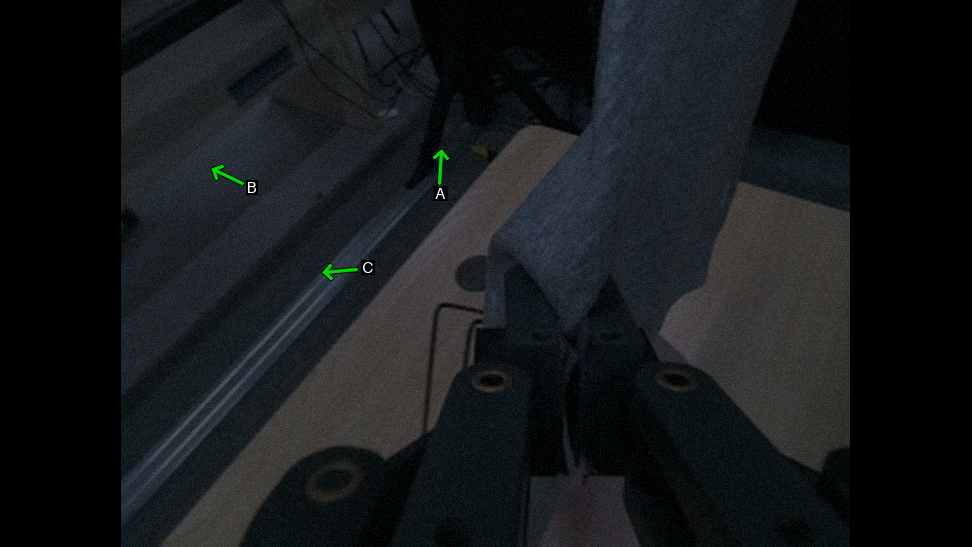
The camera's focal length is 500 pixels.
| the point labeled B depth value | 1.71 metres |
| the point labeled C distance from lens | 1.36 metres |
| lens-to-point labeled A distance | 1.60 metres |
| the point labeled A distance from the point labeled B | 0.80 metres |
